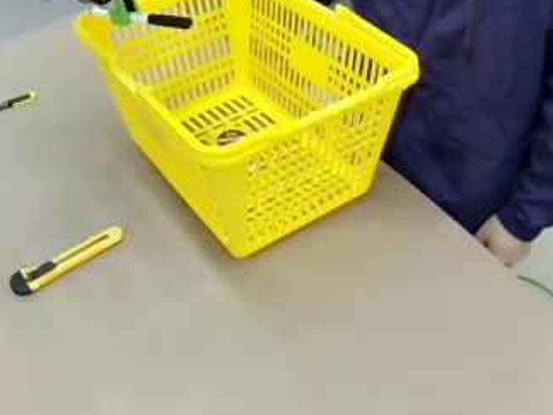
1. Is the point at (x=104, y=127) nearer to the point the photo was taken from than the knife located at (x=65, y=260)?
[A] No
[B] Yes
A
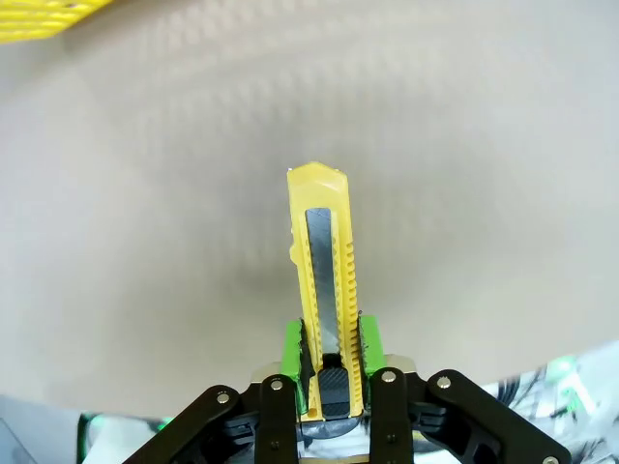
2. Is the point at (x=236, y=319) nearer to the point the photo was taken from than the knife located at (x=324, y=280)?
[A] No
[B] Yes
A
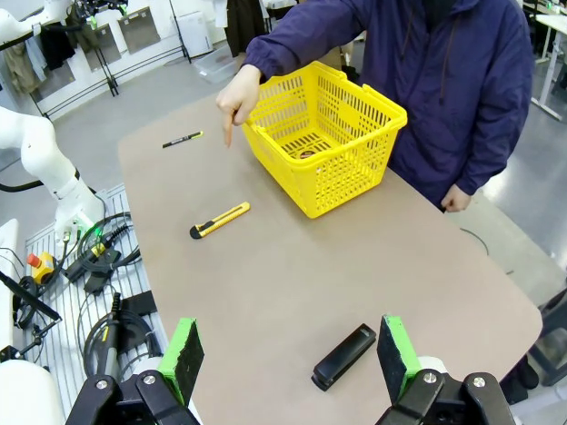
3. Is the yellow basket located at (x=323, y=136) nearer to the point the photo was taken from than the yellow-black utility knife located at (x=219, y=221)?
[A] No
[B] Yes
A
